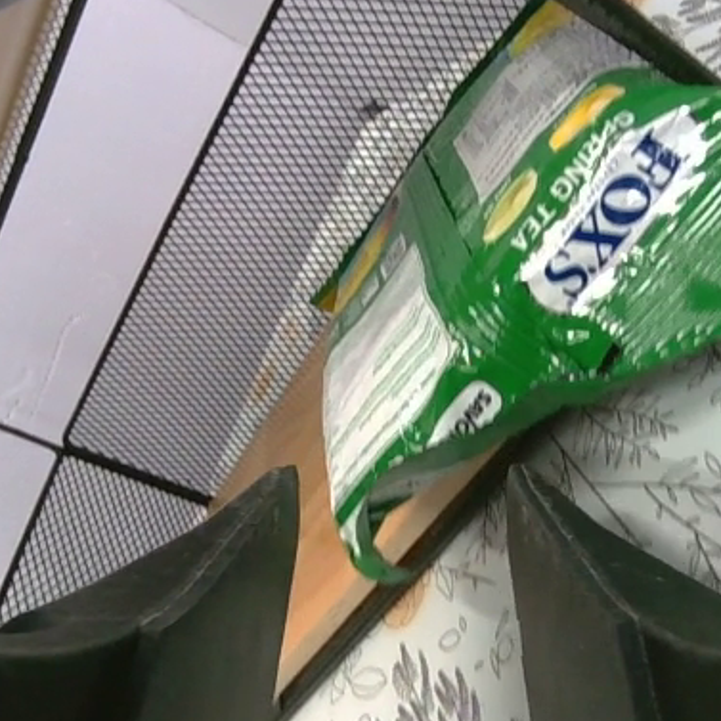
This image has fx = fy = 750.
Q: Find the left/right offset of the green bag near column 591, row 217 relative to the tips of the gripper. In m, please. Digits only. Use signs: + is left.
A: -0.036
Q: distance from camera to the green bag in m? Digits only.
A: 0.143
